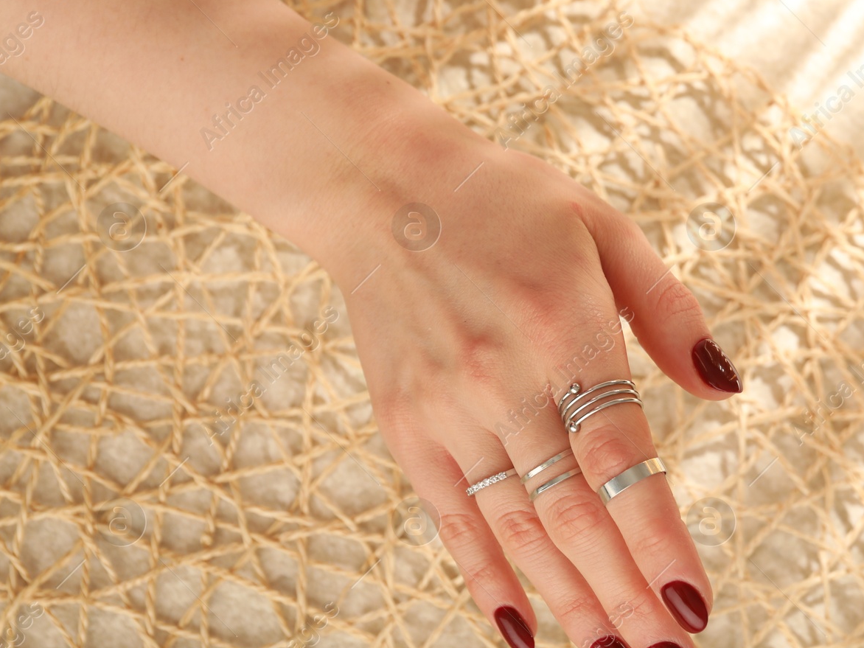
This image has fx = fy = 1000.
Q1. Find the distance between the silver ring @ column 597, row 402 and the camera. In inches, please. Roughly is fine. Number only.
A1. 10

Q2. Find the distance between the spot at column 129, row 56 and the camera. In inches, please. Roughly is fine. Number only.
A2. 11

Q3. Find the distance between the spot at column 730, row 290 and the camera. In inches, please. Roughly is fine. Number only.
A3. 13

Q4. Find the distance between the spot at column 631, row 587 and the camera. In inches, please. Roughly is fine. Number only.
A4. 10

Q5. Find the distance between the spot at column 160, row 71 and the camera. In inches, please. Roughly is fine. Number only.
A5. 11

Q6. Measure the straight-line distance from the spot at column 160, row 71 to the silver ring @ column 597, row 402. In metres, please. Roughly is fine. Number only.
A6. 0.15

